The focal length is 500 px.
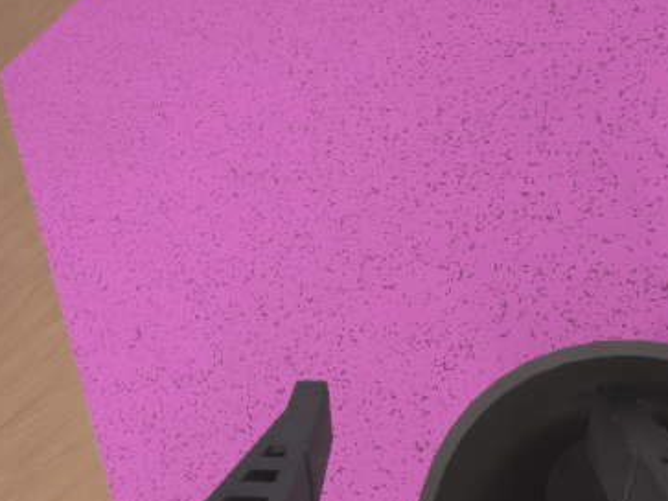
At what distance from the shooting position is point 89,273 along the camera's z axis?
0.348 meters

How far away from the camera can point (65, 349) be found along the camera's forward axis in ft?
4.394

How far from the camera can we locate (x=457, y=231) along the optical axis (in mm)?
234

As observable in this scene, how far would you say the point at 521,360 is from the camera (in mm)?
199

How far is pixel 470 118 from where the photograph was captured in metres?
0.252

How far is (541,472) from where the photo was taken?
164mm

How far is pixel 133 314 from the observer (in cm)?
31.6

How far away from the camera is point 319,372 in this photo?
242 mm

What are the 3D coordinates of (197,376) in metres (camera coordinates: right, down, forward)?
(-0.071, 0.069, 0.277)

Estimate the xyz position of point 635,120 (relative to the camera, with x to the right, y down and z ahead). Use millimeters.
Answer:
(136, -58, 210)

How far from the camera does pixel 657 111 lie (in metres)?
0.207

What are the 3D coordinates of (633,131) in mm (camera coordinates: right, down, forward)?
(134, -53, 209)
